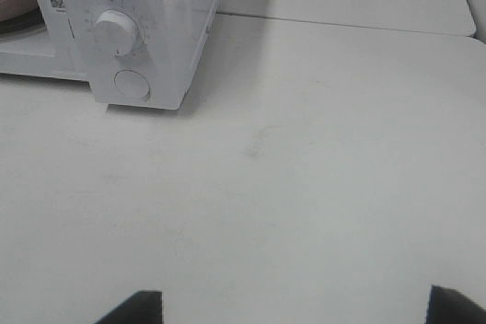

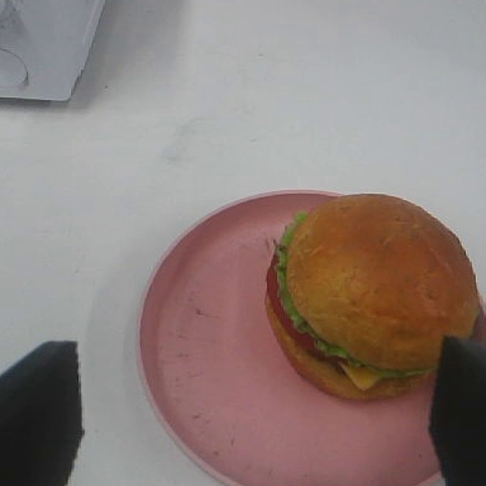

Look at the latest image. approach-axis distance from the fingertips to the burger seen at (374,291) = 17.4cm
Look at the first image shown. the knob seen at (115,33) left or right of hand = Left
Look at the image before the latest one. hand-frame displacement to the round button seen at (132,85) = 16.4cm left / 1.4cm up / 40.4cm forward
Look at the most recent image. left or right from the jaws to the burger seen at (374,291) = Right
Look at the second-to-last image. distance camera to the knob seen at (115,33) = 42.8cm
